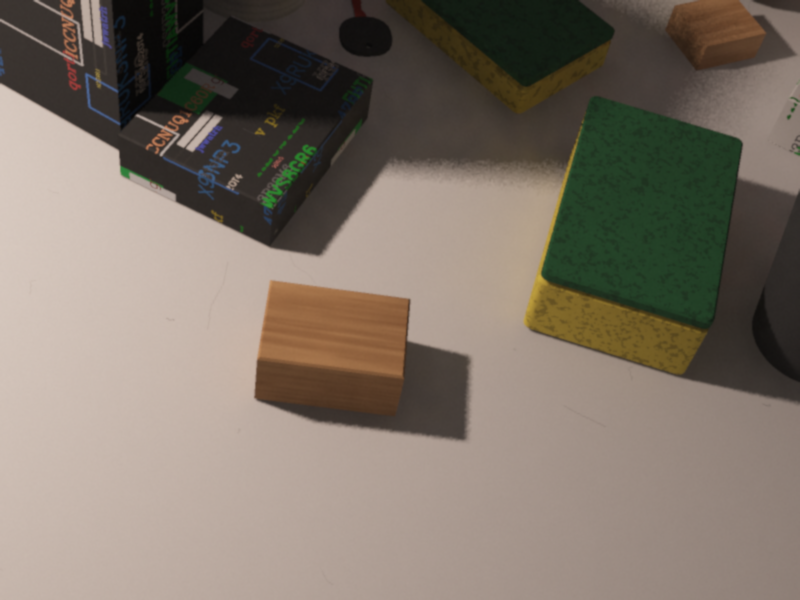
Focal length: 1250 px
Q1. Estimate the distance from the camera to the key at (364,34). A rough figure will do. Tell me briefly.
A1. Close to 62 cm.

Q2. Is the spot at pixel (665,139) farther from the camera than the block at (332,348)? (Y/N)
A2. Y

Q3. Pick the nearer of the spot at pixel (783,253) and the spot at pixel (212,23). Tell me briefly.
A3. Going with the spot at pixel (783,253).

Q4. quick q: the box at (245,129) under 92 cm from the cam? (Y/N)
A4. Y

